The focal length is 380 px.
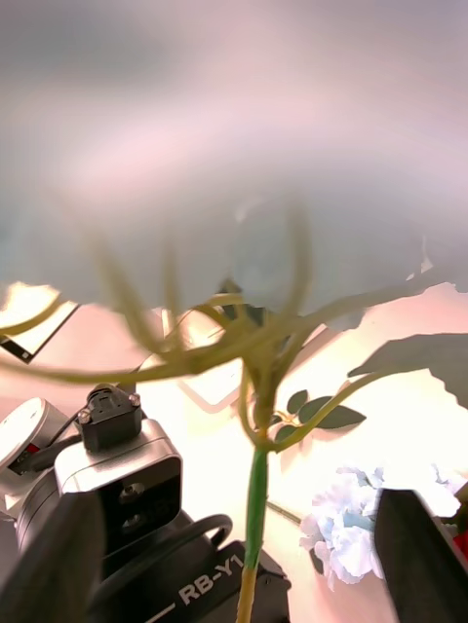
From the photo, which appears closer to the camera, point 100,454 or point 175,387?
point 100,454

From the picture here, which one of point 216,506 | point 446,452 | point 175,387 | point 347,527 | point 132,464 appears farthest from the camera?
point 175,387

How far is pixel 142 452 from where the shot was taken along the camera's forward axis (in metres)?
0.137

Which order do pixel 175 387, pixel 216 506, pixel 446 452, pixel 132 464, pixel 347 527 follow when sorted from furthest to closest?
pixel 175 387
pixel 216 506
pixel 446 452
pixel 347 527
pixel 132 464

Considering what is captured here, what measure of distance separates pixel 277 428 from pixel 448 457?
0.752 ft

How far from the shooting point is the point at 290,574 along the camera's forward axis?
0.422 metres

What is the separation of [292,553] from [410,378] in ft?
0.831

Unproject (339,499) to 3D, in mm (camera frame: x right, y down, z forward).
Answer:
(96, 162, 329)

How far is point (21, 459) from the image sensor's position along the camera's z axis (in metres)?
0.254

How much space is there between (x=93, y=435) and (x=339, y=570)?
27.5cm

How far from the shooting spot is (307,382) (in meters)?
0.592

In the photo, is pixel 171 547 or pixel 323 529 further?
pixel 323 529

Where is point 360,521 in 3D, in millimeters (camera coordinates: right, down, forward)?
(107, 171, 311)

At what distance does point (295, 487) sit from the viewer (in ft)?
1.602

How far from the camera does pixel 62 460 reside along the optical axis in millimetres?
133

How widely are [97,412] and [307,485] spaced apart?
41.8cm

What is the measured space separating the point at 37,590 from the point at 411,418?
459 millimetres

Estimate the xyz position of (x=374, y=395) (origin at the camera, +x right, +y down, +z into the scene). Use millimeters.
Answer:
(191, 109, 500)

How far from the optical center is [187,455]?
2.181ft

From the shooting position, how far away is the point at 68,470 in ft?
0.425

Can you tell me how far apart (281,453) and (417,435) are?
0.610ft

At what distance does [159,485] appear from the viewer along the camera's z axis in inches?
5.55
